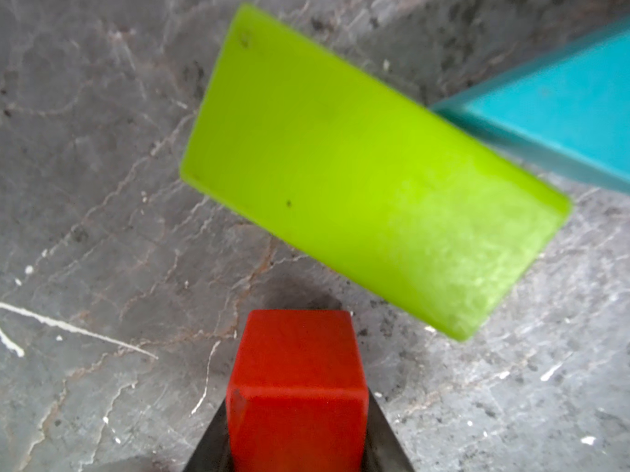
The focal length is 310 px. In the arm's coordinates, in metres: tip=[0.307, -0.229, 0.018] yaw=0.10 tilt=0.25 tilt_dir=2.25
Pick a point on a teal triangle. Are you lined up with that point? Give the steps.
Teal triangle: pixel (621, 112)
Spot straight below the gripper: (301, 391)
Gap right in the image ~ 0.050 m
Gap up in the image ~ 0.076 m
Image right, in the arm's axes = (cos(yaw), sin(yaw)) = (cos(0.10), sin(0.10)) = (0.995, 0.100)
Image up, in the arm's axes = (-sin(yaw), cos(yaw)) = (-0.100, 0.995)
Move = gap right * image right + gap up * image up = 0.050 * (0.995, 0.100) + 0.076 * (-0.100, 0.995) = (0.042, 0.081) m
Target = tip + move = (0.307, -0.229) + (0.042, 0.081) = (0.349, -0.148) m
Length of the move = sqrt(0.042**2 + 0.081**2) = 0.091 m
Lined up (within 0.02 m)? 0.091 >= 0.02, so no
